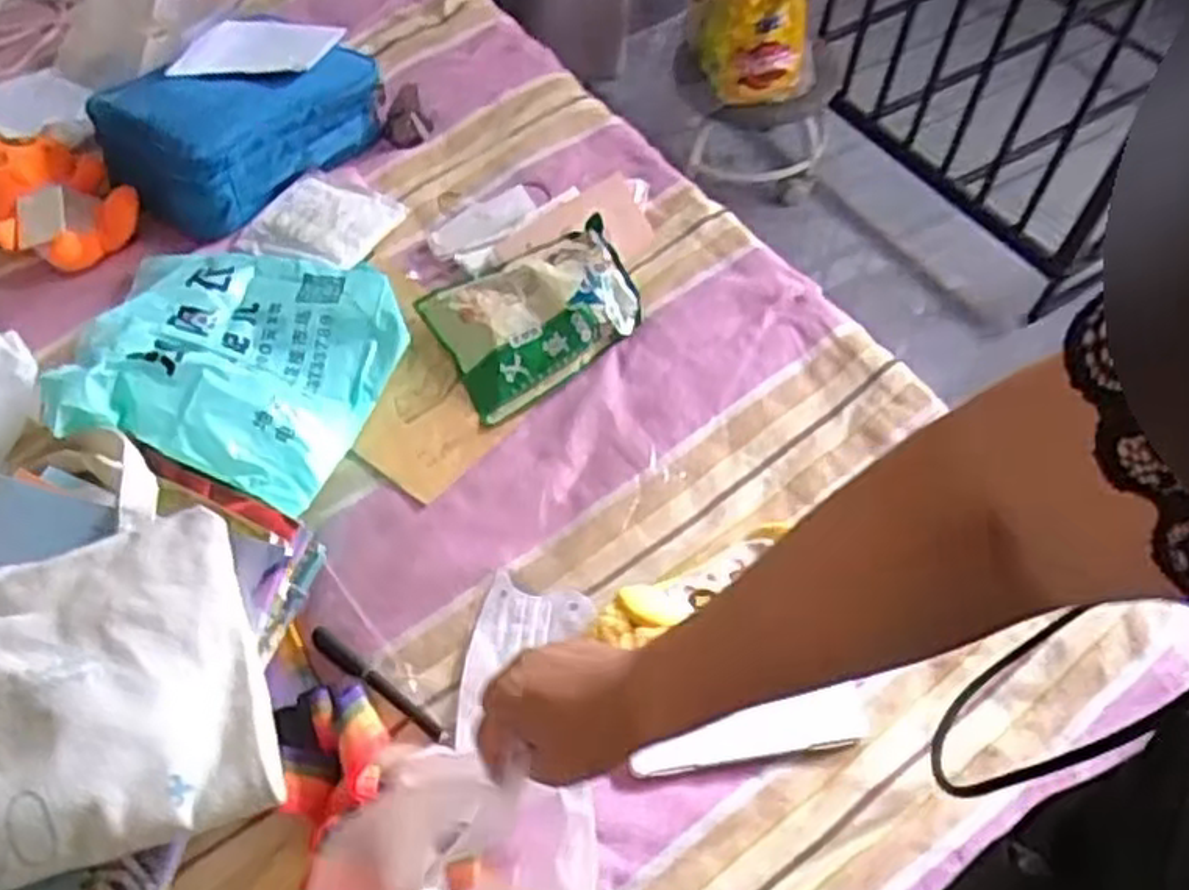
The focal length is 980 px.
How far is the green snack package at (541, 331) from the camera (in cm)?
92.7
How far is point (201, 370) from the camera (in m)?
0.80
